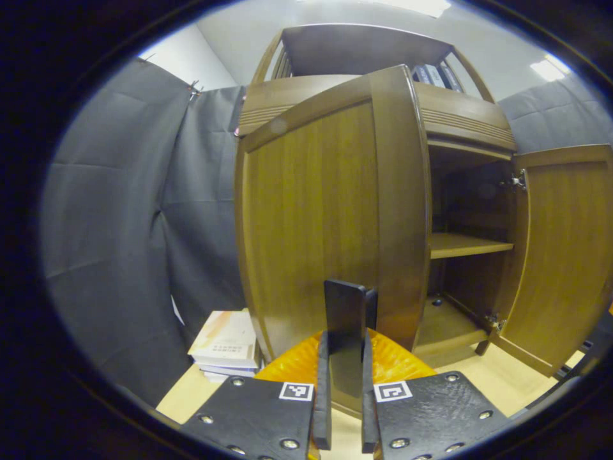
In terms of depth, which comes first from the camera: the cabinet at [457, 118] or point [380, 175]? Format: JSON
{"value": "point [380, 175]"}
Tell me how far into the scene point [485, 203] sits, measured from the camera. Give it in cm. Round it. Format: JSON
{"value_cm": 39}
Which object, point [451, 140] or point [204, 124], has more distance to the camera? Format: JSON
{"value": "point [204, 124]"}
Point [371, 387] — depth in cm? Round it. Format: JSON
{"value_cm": 6}
